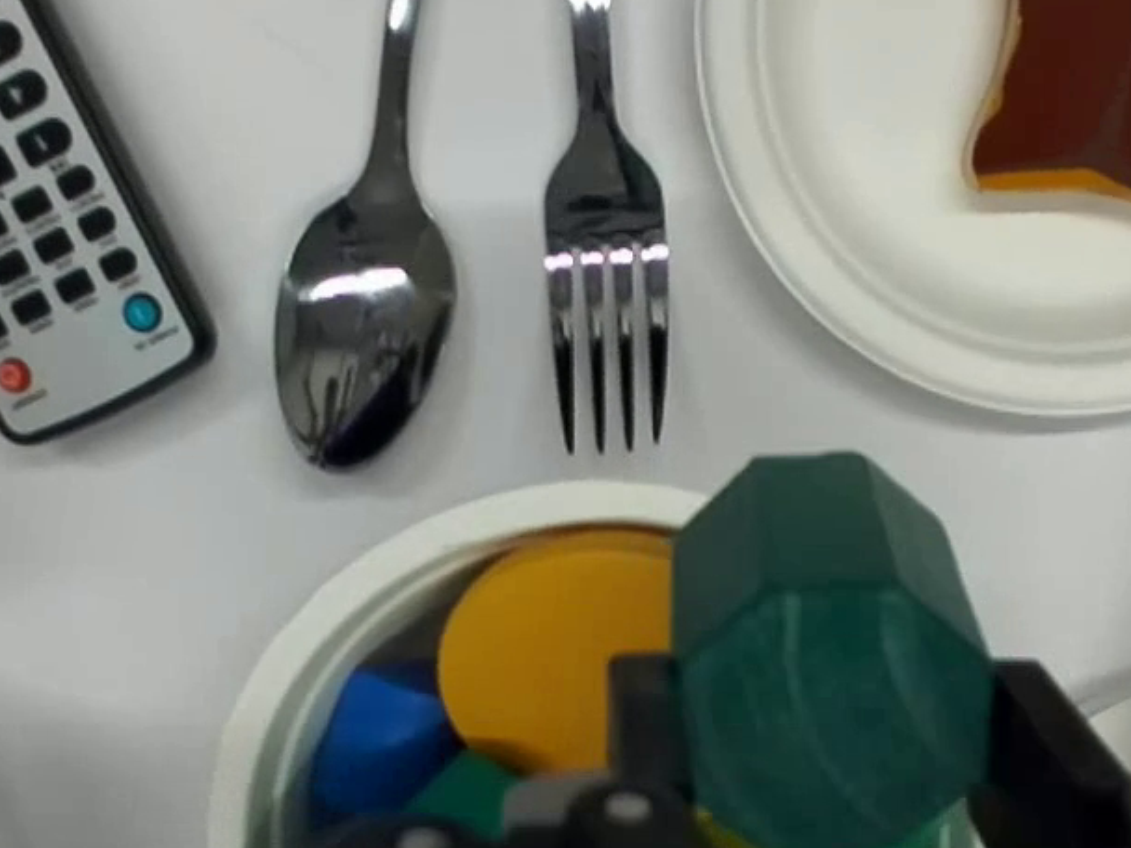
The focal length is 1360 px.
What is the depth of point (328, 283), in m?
0.272
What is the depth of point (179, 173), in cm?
28.9
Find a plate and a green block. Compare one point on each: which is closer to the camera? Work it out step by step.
Plate: pixel (852, 125), depth ≈ 27.5 cm
Green block: pixel (828, 664), depth ≈ 15.4 cm
Comparison: 15.4 < 27.5
Closer to the camera: green block
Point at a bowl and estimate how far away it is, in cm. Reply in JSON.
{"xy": [244, 776], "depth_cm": 25.6}
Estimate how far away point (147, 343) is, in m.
0.278
